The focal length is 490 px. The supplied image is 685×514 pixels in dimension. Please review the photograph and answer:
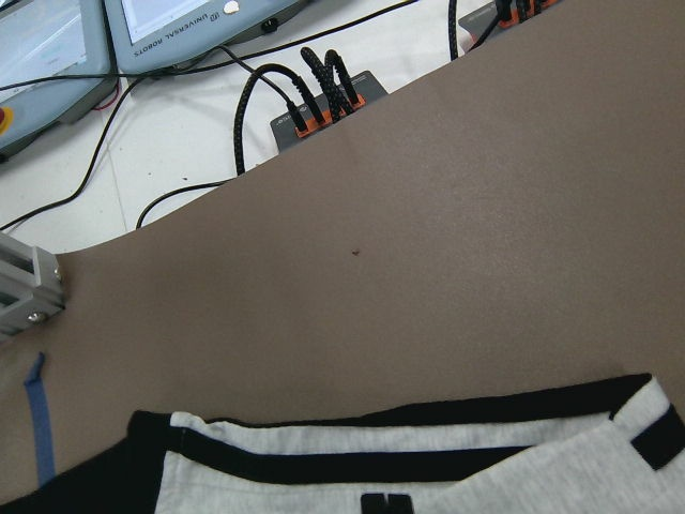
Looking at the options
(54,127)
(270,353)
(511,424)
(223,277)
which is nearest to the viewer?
(511,424)

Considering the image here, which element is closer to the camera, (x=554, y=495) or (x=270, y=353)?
(x=554, y=495)

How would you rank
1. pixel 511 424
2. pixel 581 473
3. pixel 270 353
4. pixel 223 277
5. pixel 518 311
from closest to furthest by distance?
pixel 581 473, pixel 511 424, pixel 518 311, pixel 270 353, pixel 223 277

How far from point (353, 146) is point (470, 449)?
166 millimetres

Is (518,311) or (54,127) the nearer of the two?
(518,311)

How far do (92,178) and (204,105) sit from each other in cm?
12.8

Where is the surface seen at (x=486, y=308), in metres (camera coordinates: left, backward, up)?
(-0.064, -0.222, -0.024)

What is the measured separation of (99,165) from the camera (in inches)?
18.84

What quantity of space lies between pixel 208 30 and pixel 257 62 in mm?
55

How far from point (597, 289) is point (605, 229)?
0.029 meters

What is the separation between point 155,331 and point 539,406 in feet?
0.623

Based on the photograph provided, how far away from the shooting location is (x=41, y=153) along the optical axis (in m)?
0.508

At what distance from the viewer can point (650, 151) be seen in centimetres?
23.1

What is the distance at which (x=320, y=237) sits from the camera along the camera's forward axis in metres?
0.259

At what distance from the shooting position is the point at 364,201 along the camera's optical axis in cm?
26.1

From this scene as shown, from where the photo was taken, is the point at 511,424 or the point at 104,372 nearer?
the point at 511,424

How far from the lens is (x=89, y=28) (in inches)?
20.43

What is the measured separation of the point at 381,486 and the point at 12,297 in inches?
8.18

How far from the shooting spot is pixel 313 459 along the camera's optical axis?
0.209 meters

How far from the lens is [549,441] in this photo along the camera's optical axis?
188 millimetres

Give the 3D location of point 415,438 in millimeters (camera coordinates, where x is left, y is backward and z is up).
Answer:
(-29, -203, -75)

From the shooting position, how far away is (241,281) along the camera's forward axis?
0.260 meters

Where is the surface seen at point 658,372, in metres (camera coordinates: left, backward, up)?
(-0.124, -0.194, -0.046)
